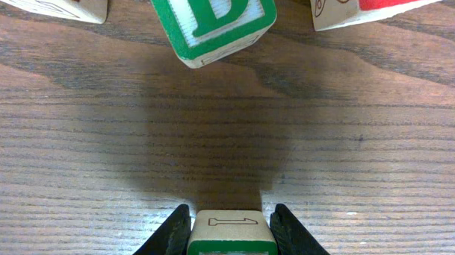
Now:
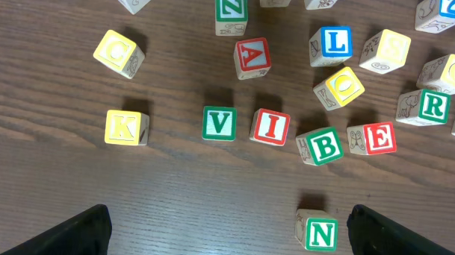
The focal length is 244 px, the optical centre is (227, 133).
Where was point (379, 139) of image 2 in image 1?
out of view
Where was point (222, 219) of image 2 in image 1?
[1, 221]
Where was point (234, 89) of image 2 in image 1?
out of view
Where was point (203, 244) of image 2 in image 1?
out of view
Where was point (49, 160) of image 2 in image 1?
out of view
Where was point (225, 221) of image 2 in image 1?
[10, 225]
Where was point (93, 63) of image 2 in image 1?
out of view
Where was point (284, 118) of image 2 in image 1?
out of view
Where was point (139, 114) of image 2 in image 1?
out of view
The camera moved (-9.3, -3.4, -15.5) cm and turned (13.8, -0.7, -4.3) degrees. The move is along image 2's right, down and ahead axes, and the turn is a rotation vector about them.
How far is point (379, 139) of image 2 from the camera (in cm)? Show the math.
Same point in image 1: out of view, so can't triangulate
Depth by eye ≈ 22.9 cm
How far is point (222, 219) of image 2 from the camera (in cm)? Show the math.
Same point in image 1: (1, 221)
Lens distortion: small
With the camera's turn undone = (1, 221) rotated by (-13.8, 0.7, 4.3) degrees = (-29, 273)
Parallax in x = -29 - 222 = -251 px
Pixels from centre = -29 - 227 = -256 px
Depth = (focal length × move right - pixels from centre × move ahead) / parallax = (244 × (-9.3) - (-256) × (-15.5)) / (-251) = (-2269.2 - 3968) / (-251) = -6237.2 / (-251) = 24.8 cm
